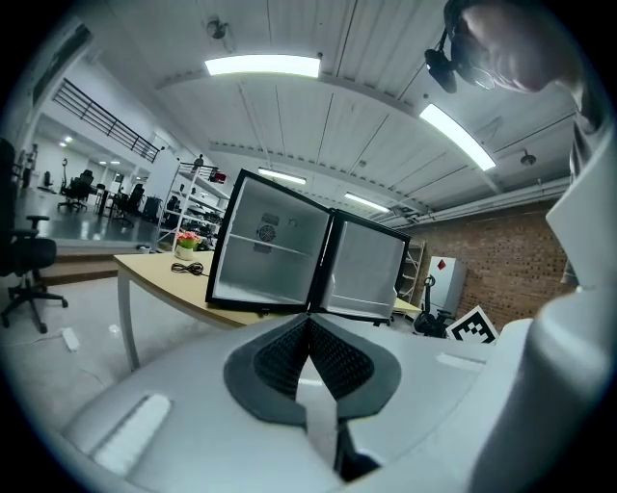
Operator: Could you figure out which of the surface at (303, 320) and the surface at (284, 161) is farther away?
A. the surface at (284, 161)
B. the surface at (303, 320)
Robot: A
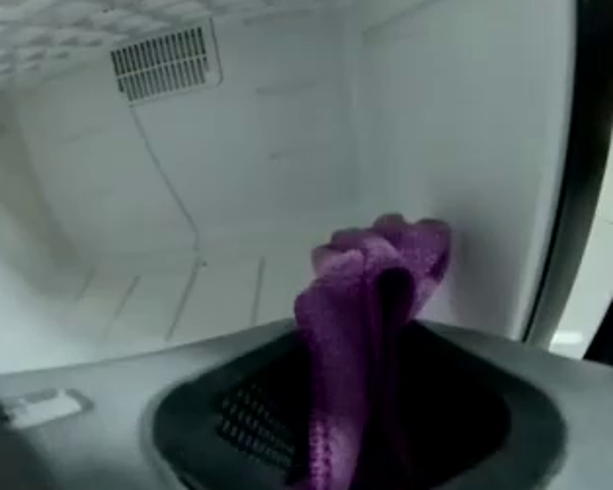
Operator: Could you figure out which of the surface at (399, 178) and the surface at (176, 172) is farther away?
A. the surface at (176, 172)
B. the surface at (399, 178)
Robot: A
